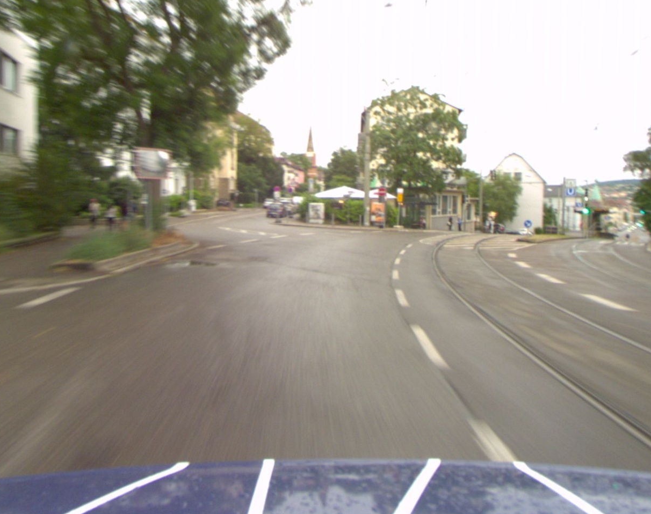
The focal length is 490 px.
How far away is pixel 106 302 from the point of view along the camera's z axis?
7.72m

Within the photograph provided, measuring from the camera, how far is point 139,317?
22.6 ft

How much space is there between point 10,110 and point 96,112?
11.1 meters

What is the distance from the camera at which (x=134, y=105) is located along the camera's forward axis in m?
12.6

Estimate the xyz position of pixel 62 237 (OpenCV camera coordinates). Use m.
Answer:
(-10.36, -0.76, 17.97)

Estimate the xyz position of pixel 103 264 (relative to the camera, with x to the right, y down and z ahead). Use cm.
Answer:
(-518, 17, 1082)

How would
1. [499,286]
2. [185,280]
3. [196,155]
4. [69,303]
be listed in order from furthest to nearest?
[196,155], [499,286], [185,280], [69,303]

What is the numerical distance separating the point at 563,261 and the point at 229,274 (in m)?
10.9

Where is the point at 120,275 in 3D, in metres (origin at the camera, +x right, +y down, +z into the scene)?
(-4.60, 0.41, 10.41)

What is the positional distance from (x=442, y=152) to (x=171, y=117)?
1391 inches

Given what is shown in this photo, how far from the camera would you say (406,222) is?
3751 centimetres

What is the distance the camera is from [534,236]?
27163mm

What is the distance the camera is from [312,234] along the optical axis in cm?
2213

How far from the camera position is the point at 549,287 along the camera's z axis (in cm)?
1113

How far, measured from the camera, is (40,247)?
15.4m

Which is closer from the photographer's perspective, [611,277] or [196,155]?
[611,277]

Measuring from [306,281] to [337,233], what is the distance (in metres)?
12.8

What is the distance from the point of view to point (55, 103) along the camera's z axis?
18.4m

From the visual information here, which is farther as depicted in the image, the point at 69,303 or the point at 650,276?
the point at 650,276

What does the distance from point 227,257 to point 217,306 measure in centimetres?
672

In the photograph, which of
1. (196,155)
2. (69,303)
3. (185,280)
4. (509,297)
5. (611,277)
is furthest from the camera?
(196,155)

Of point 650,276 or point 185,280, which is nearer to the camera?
point 185,280

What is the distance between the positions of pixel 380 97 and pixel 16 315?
5371cm
